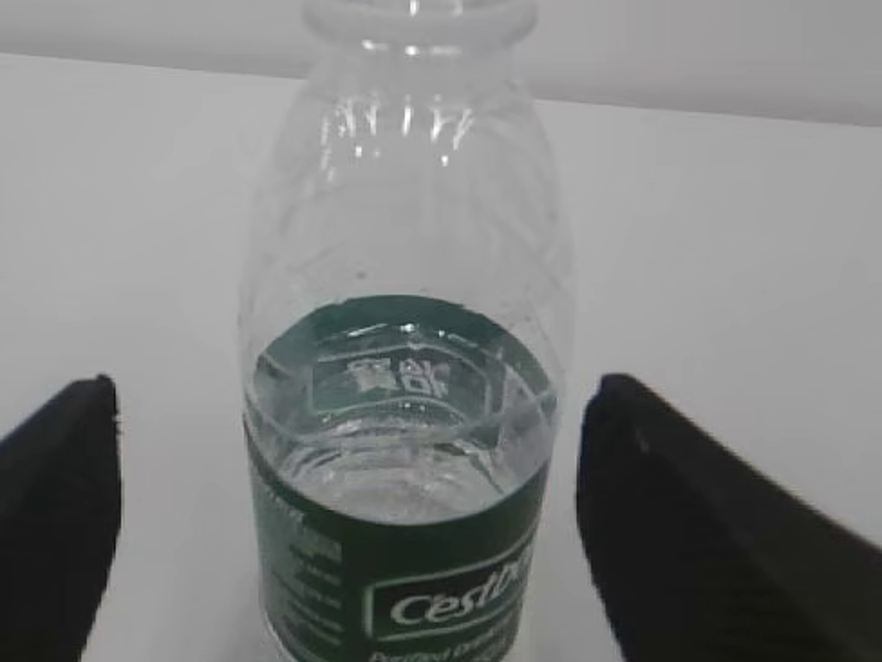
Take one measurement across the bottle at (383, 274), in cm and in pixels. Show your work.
Actual size: about 12.1 cm
Edges: (244, 274), (568, 274)
Apparent size = 568 - 244 = 324 px
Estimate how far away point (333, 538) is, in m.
0.152
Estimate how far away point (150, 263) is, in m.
0.338
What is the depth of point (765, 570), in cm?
7.4
